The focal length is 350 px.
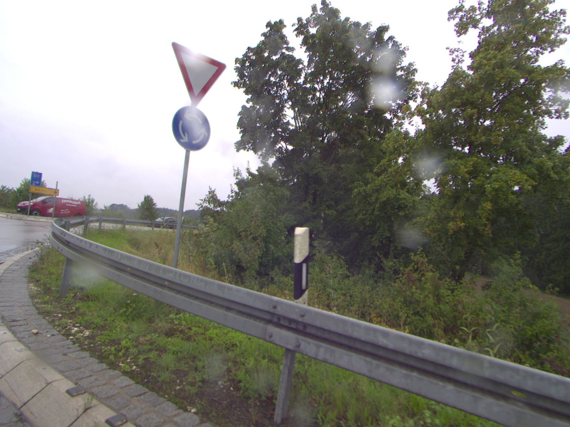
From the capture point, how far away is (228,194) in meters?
14.0

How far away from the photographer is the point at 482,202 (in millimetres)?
8143

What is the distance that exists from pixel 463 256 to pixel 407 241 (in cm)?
576

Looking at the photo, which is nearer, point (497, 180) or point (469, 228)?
point (497, 180)

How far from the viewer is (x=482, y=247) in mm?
8337

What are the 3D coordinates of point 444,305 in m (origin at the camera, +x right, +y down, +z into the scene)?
(2.72, 1.52, 6.01)

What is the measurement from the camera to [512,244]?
7797mm

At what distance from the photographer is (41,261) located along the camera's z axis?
608cm

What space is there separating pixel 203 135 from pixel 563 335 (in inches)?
238

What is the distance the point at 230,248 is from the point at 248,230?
0.69 meters

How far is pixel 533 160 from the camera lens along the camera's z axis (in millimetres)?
7665

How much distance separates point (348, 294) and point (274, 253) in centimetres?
265

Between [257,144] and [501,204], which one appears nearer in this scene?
[501,204]

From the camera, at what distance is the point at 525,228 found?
339 inches

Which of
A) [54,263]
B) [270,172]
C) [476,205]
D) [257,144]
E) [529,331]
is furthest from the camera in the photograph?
[257,144]

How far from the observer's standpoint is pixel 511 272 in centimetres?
614

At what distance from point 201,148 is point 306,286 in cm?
406

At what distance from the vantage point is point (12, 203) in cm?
3623

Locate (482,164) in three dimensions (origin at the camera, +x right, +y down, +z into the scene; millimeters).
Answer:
(3867, -926, 6951)

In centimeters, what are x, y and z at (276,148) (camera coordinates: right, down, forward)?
(-37, -276, 1566)

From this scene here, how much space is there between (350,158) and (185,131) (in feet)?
41.5

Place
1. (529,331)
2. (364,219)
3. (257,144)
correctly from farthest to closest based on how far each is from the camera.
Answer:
1. (257,144)
2. (364,219)
3. (529,331)
